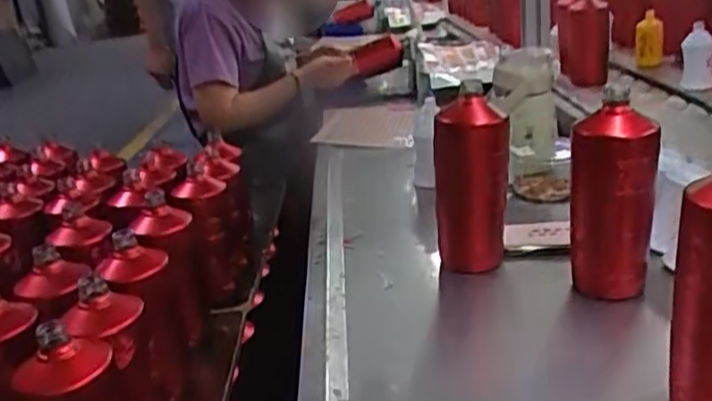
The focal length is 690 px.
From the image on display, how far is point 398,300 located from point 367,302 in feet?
0.140

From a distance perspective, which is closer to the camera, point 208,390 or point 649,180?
point 649,180

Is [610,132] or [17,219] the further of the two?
[17,219]

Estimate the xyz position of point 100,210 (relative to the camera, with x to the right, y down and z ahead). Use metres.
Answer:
(-0.366, 0.015, 0.995)

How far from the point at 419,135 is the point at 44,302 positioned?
0.735m

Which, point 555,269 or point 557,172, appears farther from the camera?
point 557,172

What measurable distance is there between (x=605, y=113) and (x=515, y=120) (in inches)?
20.49

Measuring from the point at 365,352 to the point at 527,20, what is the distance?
0.742 m

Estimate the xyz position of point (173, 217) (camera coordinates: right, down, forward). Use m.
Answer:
(-0.225, 0.020, 0.854)

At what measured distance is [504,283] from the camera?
81.4 cm

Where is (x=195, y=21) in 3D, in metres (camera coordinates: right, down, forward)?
(-0.317, -0.354, 1.373)

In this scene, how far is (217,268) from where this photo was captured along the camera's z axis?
1043mm

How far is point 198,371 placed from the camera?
0.844 m

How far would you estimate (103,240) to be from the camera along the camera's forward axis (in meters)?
0.849

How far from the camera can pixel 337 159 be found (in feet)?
4.271

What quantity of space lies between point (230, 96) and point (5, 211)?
0.548 m

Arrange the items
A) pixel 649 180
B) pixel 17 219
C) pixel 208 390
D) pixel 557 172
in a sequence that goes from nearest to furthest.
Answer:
1. pixel 649 180
2. pixel 208 390
3. pixel 17 219
4. pixel 557 172

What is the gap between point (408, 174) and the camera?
114.4 cm

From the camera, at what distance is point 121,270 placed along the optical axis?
0.754m

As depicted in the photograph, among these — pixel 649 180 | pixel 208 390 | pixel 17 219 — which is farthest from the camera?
pixel 17 219

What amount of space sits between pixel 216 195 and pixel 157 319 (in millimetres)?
235

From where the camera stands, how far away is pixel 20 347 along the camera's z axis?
0.668m

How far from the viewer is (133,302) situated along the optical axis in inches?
26.20
